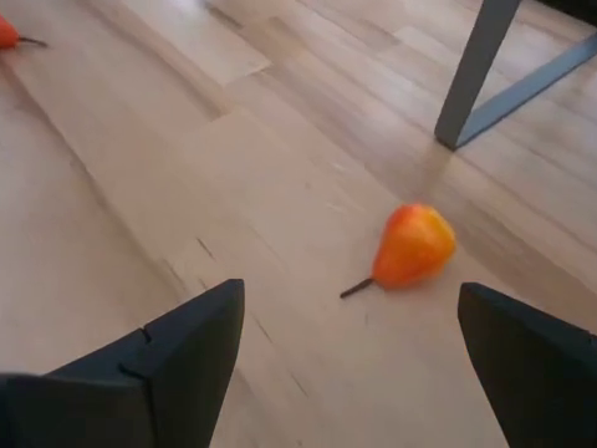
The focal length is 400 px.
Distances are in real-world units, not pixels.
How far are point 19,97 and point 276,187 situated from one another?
0.167 m

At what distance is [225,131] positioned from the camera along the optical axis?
0.752 feet

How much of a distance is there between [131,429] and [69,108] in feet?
0.761

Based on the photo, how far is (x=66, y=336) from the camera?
0.513 feet

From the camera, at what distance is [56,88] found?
25.0 cm

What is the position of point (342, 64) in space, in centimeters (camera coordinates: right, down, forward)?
(3.1, -10.9, 27.4)

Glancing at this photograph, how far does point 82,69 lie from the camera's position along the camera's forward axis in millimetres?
263

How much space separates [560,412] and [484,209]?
0.481 feet

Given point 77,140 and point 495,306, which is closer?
point 495,306

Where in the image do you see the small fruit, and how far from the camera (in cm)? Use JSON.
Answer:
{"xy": [416, 244], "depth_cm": 15.3}

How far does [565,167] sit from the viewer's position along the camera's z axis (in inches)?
8.56

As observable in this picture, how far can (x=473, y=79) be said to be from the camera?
18.8 cm

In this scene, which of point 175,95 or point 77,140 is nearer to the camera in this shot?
point 77,140

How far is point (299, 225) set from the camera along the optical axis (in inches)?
7.46

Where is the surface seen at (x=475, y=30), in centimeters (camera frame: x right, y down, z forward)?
(7.9, -8.6, 17.5)

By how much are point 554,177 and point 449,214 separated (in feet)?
0.233

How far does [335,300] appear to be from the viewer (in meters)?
0.167

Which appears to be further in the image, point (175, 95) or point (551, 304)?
point (175, 95)
